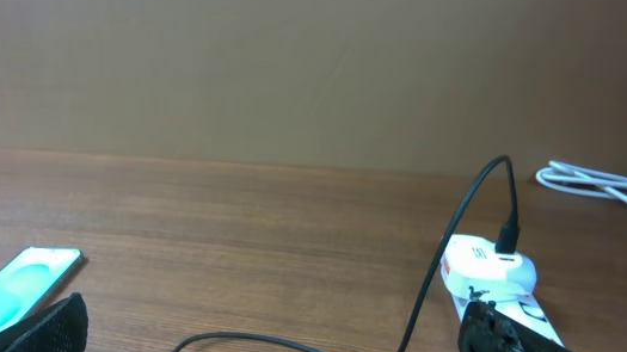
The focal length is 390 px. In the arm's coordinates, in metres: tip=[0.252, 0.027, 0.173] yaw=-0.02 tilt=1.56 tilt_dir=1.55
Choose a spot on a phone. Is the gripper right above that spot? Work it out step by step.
Phone: pixel (11, 295)
Spot straight below the gripper: below the picture
Gap right in the picture ≈ -0.240 m
Gap up in the picture ≈ 0.200 m
Picture right, in the arm's axes = (cos(yaw), sin(yaw)) = (cos(-0.02), sin(-0.02)) = (1.000, -0.020)
Picture up, in the arm's axes = (-sin(yaw), cos(yaw)) = (0.020, 1.000)
Move = gap right × picture right + gap up × picture up = -0.240 × (1.000, -0.020) + 0.200 × (0.020, 1.000) = (-0.236, 0.205) m
New position = tip + move = (0.252, 0.027) + (-0.236, 0.205) = (0.016, 0.232) m
Distance to move = √((-0.236)² + 0.205²) = 0.313 m
Lined up (within 0.02 m)? 0.313 ≥ 0.02, so no
